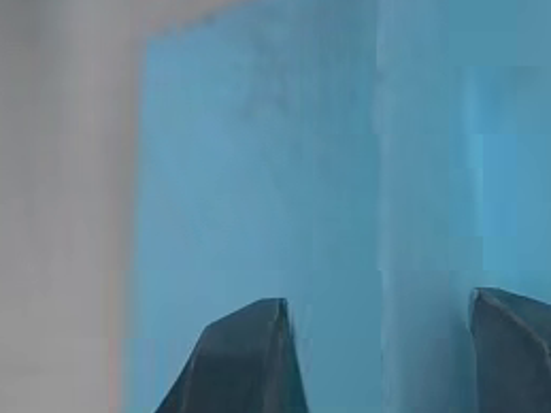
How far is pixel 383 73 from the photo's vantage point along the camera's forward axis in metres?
0.107

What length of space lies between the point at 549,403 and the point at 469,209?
0.126ft

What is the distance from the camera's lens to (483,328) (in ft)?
0.278

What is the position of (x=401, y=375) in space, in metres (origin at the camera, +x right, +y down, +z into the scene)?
(0.013, 0.017, 0.084)

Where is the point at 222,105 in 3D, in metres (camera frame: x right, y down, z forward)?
(-0.008, -0.015, 0.125)

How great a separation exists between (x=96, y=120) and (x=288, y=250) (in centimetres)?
4.7

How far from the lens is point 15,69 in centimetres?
14.6

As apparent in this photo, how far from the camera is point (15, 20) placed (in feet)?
0.500

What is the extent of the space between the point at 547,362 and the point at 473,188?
0.039 metres

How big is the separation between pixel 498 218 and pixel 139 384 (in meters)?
0.052

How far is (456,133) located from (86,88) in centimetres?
6.4

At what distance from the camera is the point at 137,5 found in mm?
152

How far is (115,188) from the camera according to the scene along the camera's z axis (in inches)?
5.03

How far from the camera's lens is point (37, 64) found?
5.74 inches

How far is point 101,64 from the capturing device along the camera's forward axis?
0.143 metres

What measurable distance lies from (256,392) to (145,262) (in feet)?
0.154

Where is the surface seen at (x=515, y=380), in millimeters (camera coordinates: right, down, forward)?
(23, 16, 77)

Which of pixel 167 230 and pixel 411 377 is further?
pixel 167 230

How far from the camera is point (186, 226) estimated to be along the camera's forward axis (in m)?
0.116
